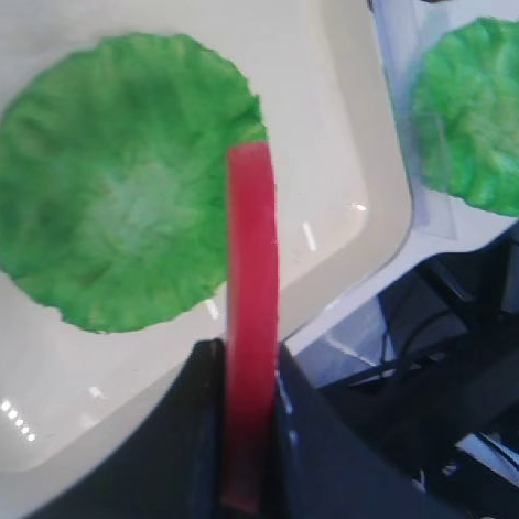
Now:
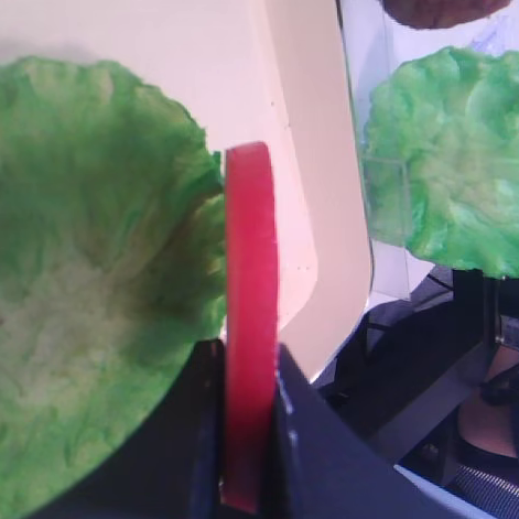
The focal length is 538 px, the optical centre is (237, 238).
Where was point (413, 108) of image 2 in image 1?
[455, 70]
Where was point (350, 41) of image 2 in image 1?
[400, 15]
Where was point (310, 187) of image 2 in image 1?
[357, 136]
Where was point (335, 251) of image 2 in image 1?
[381, 191]
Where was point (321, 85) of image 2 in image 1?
[357, 50]
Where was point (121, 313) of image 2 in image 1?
[187, 203]
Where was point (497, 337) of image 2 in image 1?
out of view
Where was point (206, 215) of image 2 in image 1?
[249, 141]
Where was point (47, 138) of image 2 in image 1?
[139, 80]
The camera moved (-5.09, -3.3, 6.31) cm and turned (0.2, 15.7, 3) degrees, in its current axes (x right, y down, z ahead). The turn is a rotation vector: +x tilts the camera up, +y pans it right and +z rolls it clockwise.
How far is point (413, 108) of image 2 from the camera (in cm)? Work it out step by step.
Match in image 1: (455, 70)
Lens distortion: small
Corrected for the turn = (455, 70) rotated by (-0.2, -15.7, -3) degrees = (289, 76)
Parallax in x = 289 - 413 = -124 px
Pixels from centre = 289 - 237 = 52 px
Depth = (focal length * move right - pixels from centre * move ahead) / parallax = (538 * (-5.09) - 52 * 6.31) / (-124) = (-2738.42 - 328.12) / (-124) = -3066.54 / (-124) = 24.7 cm
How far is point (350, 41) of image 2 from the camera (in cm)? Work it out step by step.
Match in image 1: (400, 15)
Lens distortion: small
Corrected for the turn = (400, 15) rotated by (-0.2, -15.7, -3) degrees = (237, 22)
Parallax in x = 237 - 350 = -113 px
Pixels from centre = 237 - 237 = 0 px
Depth = (focal length * move right - pixels from centre * move ahead) / parallax = (538 * (-5.09) - 0 * 6.31) / (-113) = (-2738.42 - 0) / (-113) = -2738.42 / (-113) = 24.2 cm
